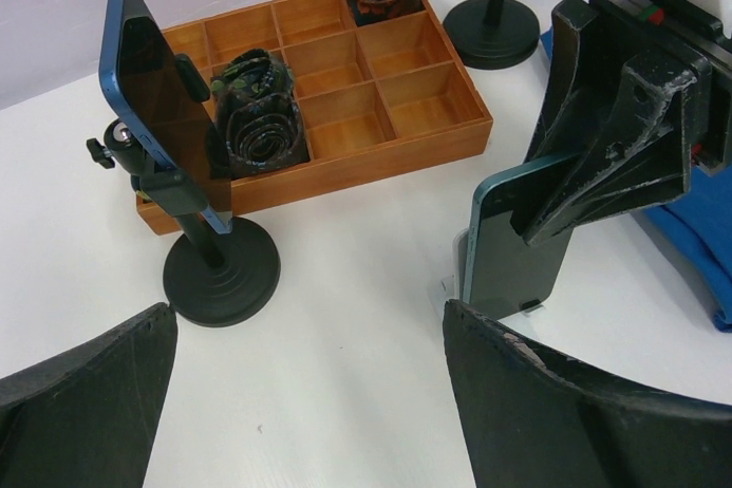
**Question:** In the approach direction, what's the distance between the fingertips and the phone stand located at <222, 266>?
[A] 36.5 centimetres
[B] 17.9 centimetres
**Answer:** B

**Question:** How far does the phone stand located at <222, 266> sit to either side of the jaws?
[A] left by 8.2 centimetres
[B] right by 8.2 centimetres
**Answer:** A

